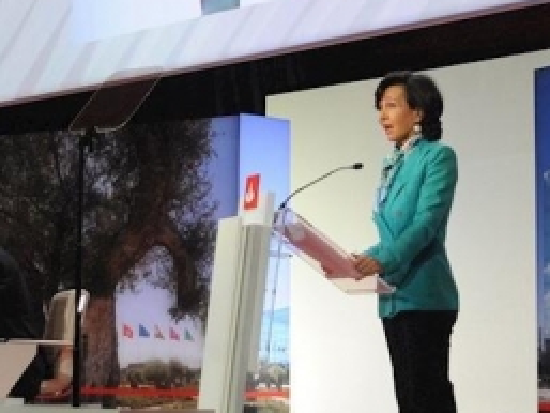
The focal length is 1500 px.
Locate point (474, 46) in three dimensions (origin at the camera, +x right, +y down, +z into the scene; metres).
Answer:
(0.91, -0.73, 6.85)

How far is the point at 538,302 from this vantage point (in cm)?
656

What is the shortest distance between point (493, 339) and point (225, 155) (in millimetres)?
1662

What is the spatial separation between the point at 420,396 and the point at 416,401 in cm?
2

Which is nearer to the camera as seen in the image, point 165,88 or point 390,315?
point 390,315

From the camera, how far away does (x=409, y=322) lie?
393 centimetres

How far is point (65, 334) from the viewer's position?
245 inches

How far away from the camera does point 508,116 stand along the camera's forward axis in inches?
275

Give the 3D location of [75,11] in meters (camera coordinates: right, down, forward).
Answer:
(-0.92, -0.90, 6.92)

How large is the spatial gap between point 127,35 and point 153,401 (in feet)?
6.90

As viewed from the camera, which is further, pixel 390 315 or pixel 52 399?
pixel 52 399

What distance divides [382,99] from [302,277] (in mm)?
3975

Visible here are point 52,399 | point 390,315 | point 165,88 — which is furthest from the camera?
point 165,88

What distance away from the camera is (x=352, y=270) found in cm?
378

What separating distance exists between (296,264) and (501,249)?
145cm

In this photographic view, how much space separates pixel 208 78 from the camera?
815 cm

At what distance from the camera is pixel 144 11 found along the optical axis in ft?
21.3

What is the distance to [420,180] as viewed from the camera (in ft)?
13.0

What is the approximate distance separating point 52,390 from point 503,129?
7.92 ft

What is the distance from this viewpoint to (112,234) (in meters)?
8.03

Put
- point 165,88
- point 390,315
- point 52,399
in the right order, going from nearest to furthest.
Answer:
point 390,315 < point 52,399 < point 165,88

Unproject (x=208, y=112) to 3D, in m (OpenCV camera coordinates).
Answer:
(-0.37, -0.52, 8.26)
